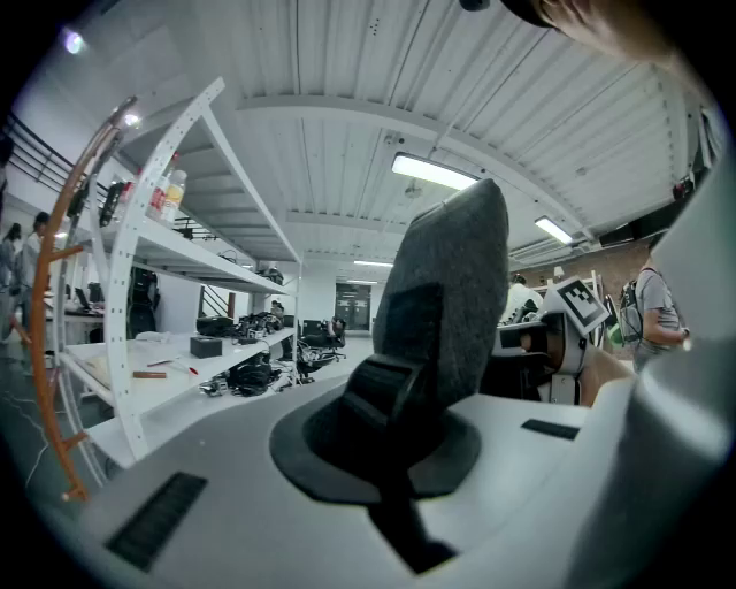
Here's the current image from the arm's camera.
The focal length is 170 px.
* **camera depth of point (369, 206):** 253 cm
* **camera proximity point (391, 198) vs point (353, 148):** point (353, 148)
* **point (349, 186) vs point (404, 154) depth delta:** 88 cm
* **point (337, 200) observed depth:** 238 cm
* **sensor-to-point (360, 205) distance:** 250 cm
